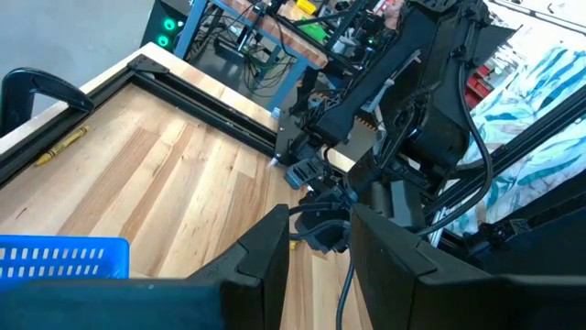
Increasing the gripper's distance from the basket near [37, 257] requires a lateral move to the right.
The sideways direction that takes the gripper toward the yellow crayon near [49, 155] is left.
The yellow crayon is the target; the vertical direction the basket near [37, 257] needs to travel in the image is up.
